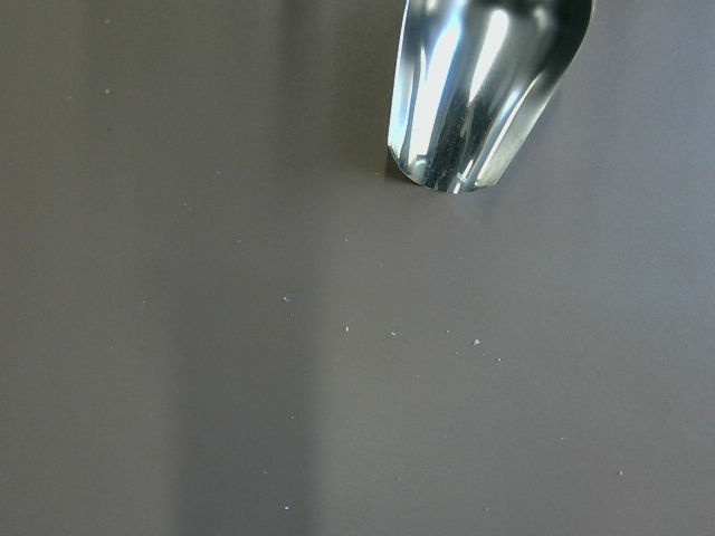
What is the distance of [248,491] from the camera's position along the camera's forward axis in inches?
12.98

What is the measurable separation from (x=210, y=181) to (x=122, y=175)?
0.056 m

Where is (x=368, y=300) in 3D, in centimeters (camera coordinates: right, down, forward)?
(0.6, 2.2, 32.2)

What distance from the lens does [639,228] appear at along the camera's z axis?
0.314 m

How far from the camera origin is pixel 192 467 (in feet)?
1.083

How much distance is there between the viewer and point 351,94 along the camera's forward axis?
0.316 m

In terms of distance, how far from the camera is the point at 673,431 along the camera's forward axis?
32.0 cm

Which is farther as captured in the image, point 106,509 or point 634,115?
point 106,509

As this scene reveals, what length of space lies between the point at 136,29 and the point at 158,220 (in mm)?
118

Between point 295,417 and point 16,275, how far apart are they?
0.199 meters

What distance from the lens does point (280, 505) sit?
1.081 feet

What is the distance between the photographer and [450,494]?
1.069 feet

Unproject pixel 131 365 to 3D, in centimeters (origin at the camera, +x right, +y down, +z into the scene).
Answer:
(-14.5, 6.3, 32.8)

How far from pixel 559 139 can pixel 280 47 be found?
0.178m

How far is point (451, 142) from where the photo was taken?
29.9 centimetres

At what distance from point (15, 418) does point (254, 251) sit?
0.623ft

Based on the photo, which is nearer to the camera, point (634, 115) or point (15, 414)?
point (634, 115)

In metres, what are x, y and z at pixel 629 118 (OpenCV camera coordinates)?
(0.163, -0.089, 0.311)

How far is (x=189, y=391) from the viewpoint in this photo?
12.91 inches

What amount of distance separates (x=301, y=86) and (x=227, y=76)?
46 millimetres
